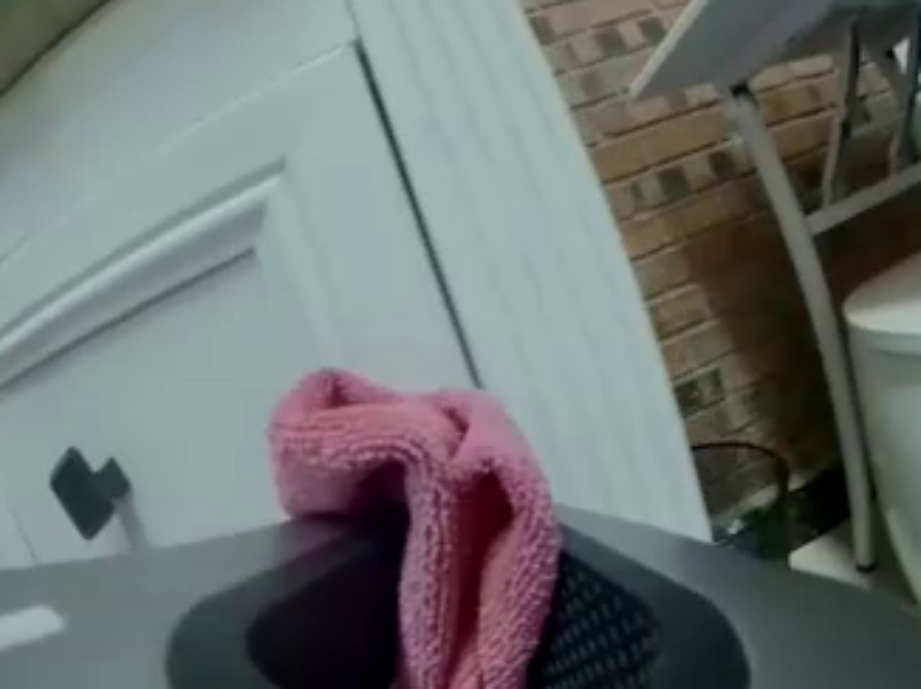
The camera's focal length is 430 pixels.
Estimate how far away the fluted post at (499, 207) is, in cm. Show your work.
Actual span ≈ 4.8 cm
Edges: (430, 232), (595, 174)
Apparent span = √((595 - 430)² + (232 - 174)²) = 175 px
Distance from the camera = focal length × actual span / apparent span = 430 × 4.8 / 175 = 11.8 cm
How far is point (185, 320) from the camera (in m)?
0.13
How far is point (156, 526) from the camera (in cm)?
12.9
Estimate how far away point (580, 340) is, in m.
0.11
